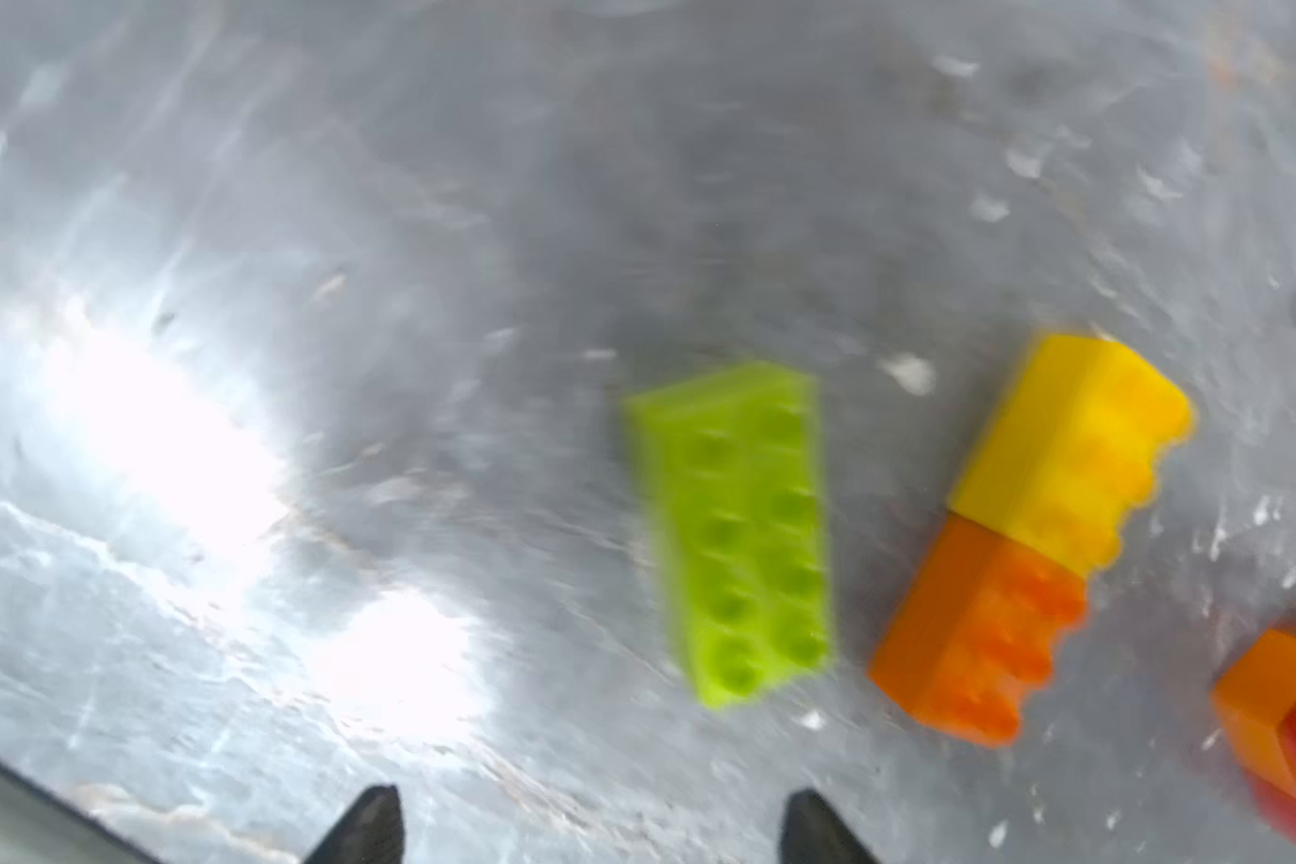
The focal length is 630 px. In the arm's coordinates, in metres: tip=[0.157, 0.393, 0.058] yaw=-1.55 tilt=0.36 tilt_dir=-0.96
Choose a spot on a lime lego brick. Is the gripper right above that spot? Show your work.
Lime lego brick: at (724, 429)
Going straight down, the gripper lands at: (539, 634)
Error right in the image ≈ 0.031 m
Error up in the image ≈ 0.047 m
Image right, in the arm's axes = (cos(yaw), sin(yaw)) = (cos(-1.55), sin(-1.55)) = (0.021, -1.000)
Image up, in the arm's axes = (-sin(yaw), cos(yaw)) = (1.000, 0.021)
Move = error right × image right + error up × image up = 0.031 × (0.021, -1.000) + 0.047 × (1.000, 0.021) = (0.048, -0.030) m
New position = tip + move = (0.157, 0.393) + (0.048, -0.030) = (0.205, 0.363) m
Length of the move = √(0.048² + (-0.030)²) = 0.057 m
Lined up (within 0.02 m)? 0.057 ≥ 0.02, so no
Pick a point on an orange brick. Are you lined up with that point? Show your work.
Orange brick: at (988, 606)
Going straight down, the gripper lands at: (539, 634)
Error right in the image ≈ 0.109 m
Error up in the image ≈ 0.000 m
Image right, in the arm's axes = (cos(yaw), sin(yaw)) = (cos(-1.55), sin(-1.55)) = (0.021, -1.000)
Image up, in the arm's axes = (-sin(yaw), cos(yaw)) = (1.000, 0.021)
Move = error right × image right + error up × image up = 0.109 × (0.021, -1.000) + 0.000 × (1.000, 0.021) = (0.002, -0.109) m
New position = tip + move = (0.157, 0.393) + (0.002, -0.109) = (0.159, 0.284) m
Length of the move = √(0.002² + (-0.109)²) = 0.109 m
Lined up (within 0.02 m)? 0.109 ≥ 0.02, so no
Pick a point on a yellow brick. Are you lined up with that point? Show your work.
Yellow brick: at (1089, 418)
Going straight down, the gripper lands at: (539, 634)
Error right in the image ≈ 0.127 m
Error up in the image ≈ 0.043 m
Image right, in the arm's axes = (cos(yaw), sin(yaw)) = (cos(-1.55), sin(-1.55)) = (0.021, -1.000)
Image up, in the arm's axes = (-sin(yaw), cos(yaw)) = (1.000, 0.021)
Move = error right × image right + error up × image up = 0.127 × (0.021, -1.000) + 0.043 × (1.000, 0.021) = (0.046, -0.126) m
New position = tip + move = (0.157, 0.393) + (0.046, -0.126) = (0.203, 0.267) m
Length of the move = √(0.046² + (-0.126)²) = 0.134 m
Lined up (within 0.02 m)? 0.134 ≥ 0.02, so no
